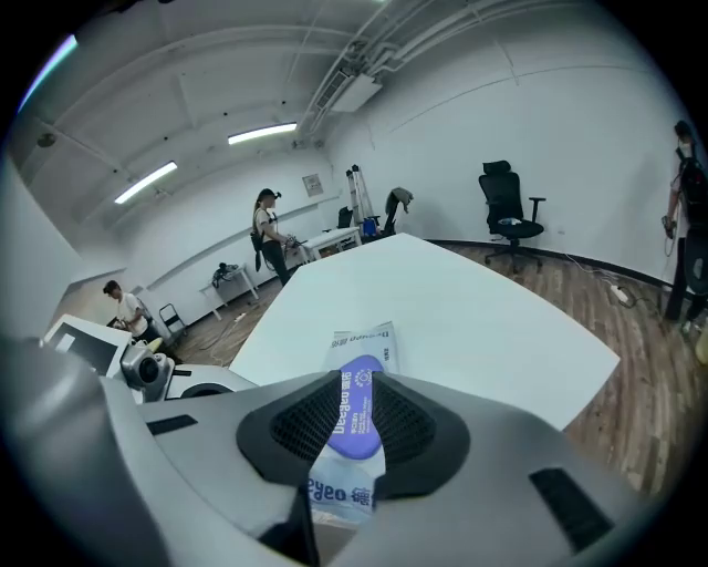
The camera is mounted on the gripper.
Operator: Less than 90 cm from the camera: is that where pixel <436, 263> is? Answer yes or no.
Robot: yes
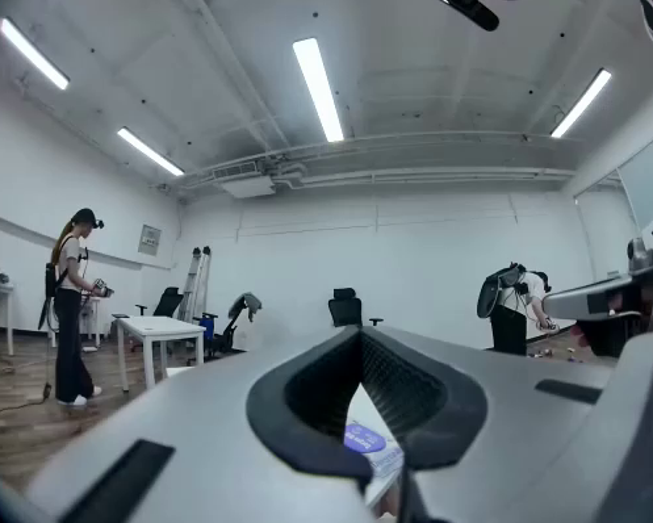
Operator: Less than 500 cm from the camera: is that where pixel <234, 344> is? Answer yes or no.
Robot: yes
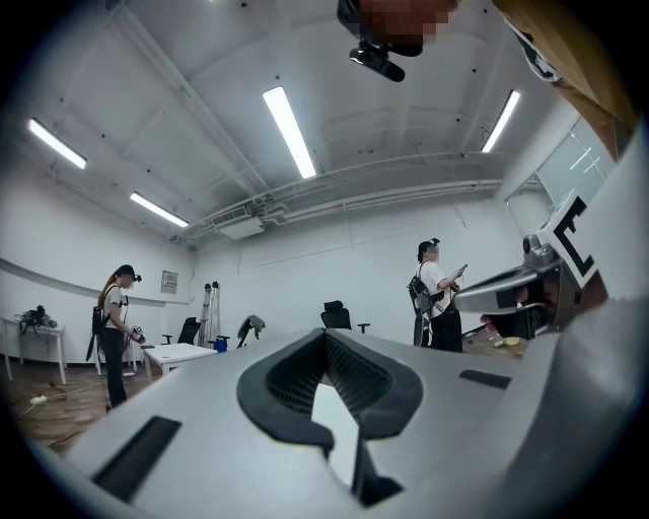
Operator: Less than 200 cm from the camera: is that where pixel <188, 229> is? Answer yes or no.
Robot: no
